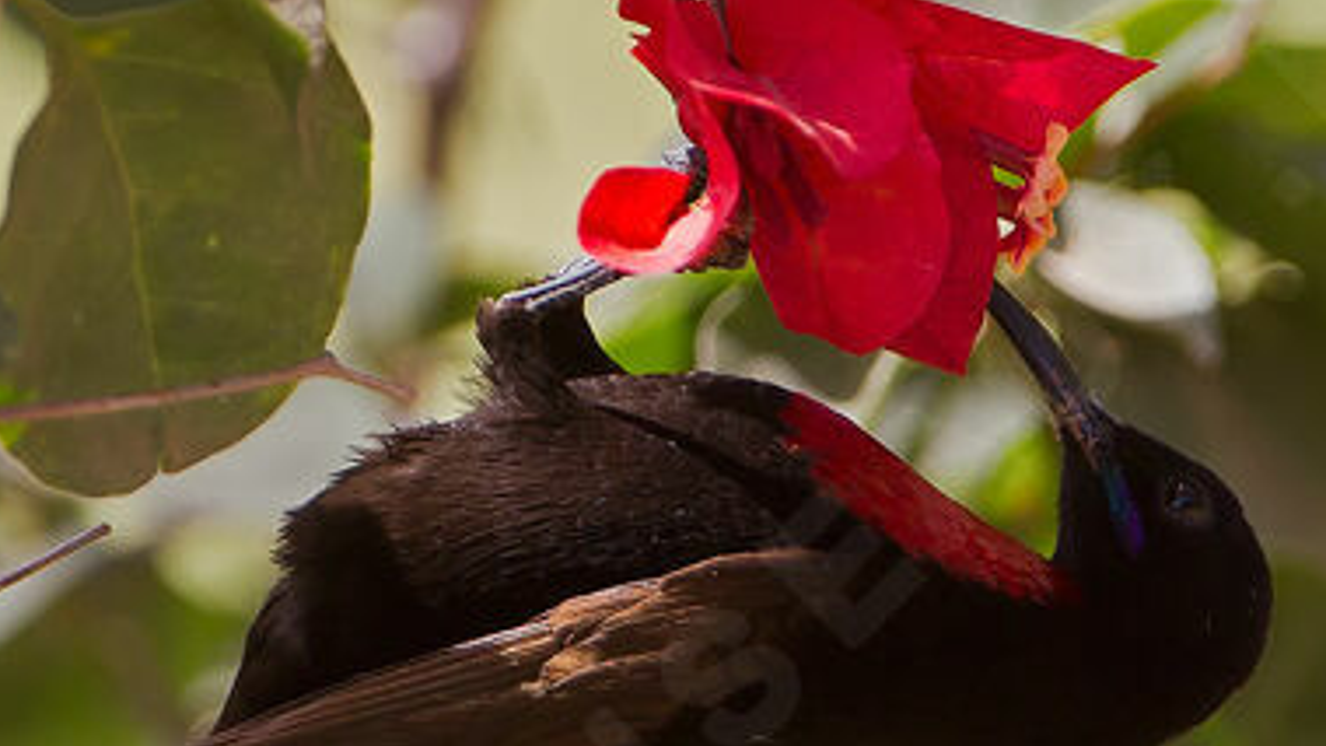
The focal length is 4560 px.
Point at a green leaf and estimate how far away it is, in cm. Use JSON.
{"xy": [169, 232], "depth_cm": 36.1}
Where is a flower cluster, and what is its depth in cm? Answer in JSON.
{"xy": [851, 138], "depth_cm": 35.1}
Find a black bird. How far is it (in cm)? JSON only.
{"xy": [652, 635], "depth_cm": 38.4}
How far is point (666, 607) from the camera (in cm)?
38.6
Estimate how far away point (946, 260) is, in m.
0.360
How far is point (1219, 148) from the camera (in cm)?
54.9
